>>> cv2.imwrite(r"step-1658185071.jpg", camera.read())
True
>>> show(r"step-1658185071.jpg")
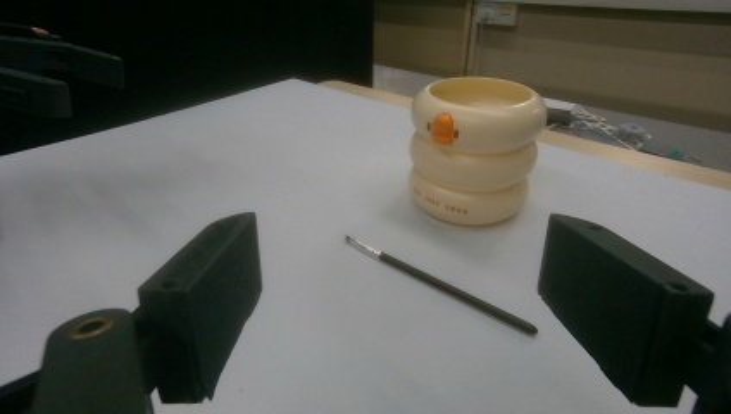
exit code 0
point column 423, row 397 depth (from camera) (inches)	7.6
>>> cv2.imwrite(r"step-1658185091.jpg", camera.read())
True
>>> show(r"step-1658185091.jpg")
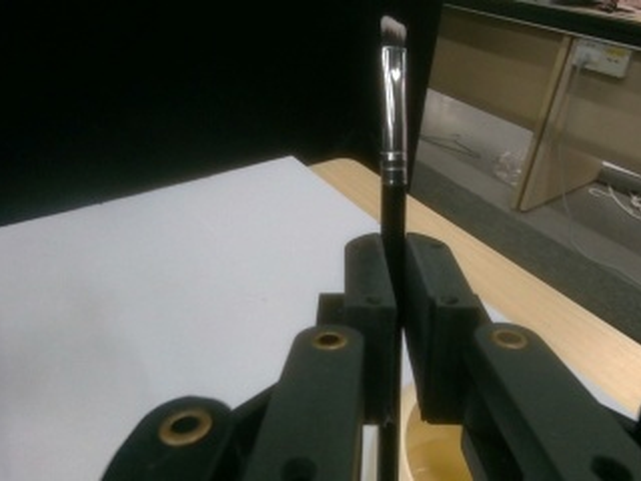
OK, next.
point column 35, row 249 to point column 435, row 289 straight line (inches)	18.4
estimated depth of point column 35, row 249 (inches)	17.3
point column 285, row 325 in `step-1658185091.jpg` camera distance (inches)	14.3
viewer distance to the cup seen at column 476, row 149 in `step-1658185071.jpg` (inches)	10.6
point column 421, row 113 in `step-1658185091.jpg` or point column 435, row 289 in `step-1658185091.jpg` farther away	point column 421, row 113 in `step-1658185091.jpg`
